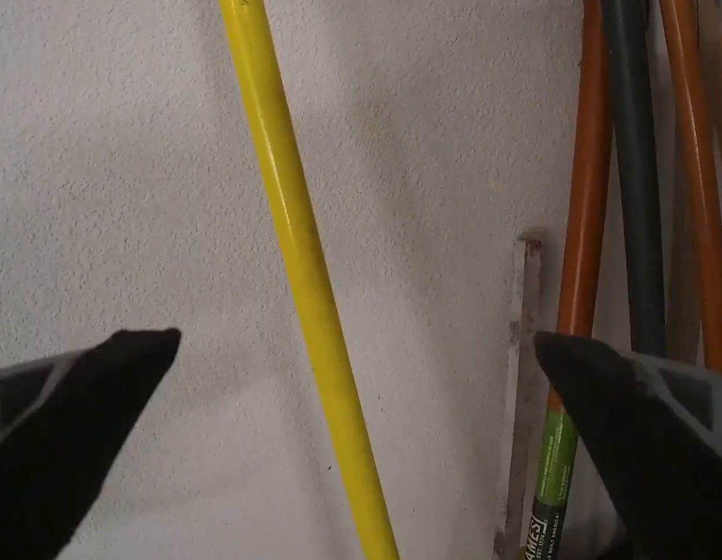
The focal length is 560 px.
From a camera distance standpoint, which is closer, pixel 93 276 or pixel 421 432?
pixel 93 276

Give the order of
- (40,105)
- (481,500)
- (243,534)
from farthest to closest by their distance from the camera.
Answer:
(481,500) → (243,534) → (40,105)

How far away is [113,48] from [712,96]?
1.608ft

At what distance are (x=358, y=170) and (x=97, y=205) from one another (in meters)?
0.198

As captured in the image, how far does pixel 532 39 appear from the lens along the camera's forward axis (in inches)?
17.69

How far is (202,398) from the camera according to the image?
1.558 ft

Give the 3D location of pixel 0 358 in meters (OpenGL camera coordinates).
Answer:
(-0.269, -0.064, -0.401)

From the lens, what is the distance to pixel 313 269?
31.1cm

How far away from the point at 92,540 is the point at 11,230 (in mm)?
298

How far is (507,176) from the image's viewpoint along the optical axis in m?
0.496

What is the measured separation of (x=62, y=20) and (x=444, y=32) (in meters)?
0.281

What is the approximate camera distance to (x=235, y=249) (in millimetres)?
431

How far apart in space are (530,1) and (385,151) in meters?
0.179

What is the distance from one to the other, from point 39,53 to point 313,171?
0.209 m

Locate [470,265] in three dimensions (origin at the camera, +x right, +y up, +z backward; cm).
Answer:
(10.2, 1.1, -52.0)

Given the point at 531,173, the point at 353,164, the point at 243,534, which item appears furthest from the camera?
the point at 243,534

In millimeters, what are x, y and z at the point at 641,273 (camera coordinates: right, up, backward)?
(236, 2, -461)

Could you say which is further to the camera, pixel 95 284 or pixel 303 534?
pixel 303 534

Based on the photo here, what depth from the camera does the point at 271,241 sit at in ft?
1.444

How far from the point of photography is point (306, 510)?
22.38 inches

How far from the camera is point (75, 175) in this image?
0.368 metres

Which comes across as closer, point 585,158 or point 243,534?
point 585,158

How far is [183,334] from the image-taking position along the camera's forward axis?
1.462ft
